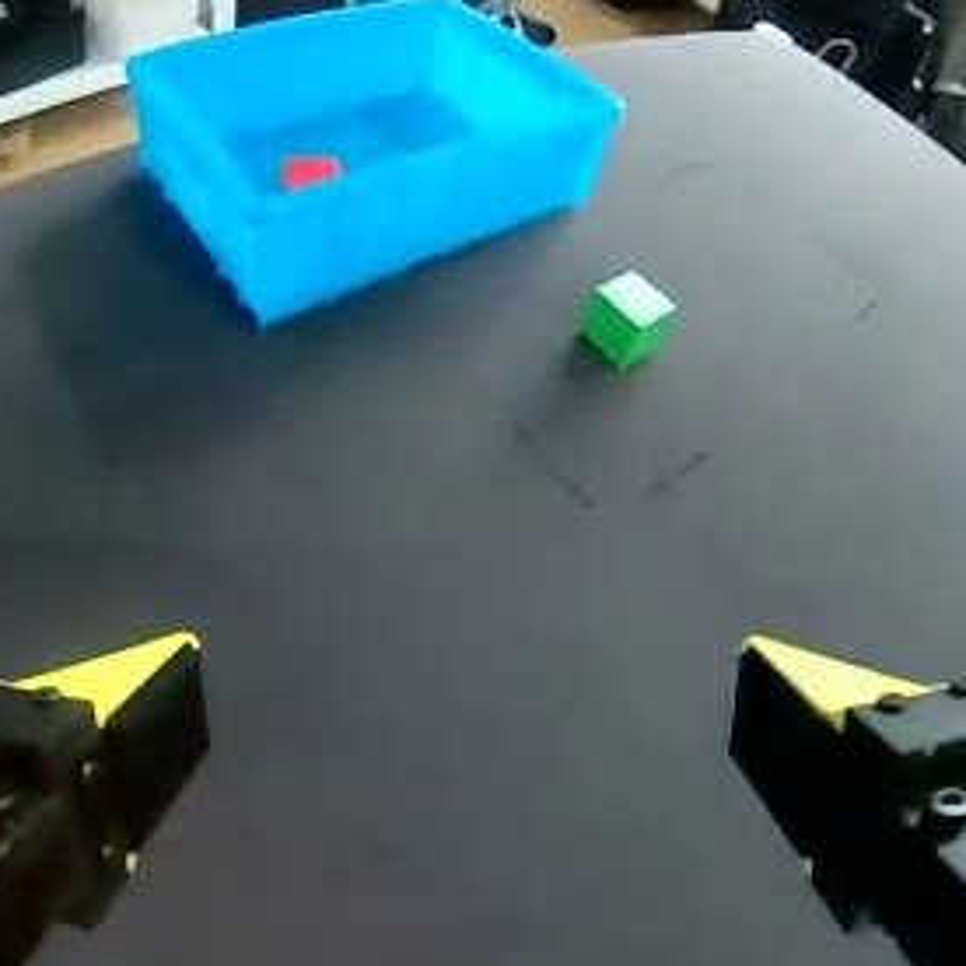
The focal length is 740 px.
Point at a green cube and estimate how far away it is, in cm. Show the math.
Position in the image: (631, 320)
Edge pixels: (598, 352), (653, 288)
Apparent size = sqrt((653 - 598)^2 + (352 - 288)^2) = 84 px
Real size: about 4.0 cm
Depth = focal length * real size / apparent size = 740 * 4.0 / 84 = 35.2 cm
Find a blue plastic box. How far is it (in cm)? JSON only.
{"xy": [390, 82], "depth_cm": 46.8}
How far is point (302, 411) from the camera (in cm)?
30.3
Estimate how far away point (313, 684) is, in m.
0.230
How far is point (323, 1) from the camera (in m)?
1.927
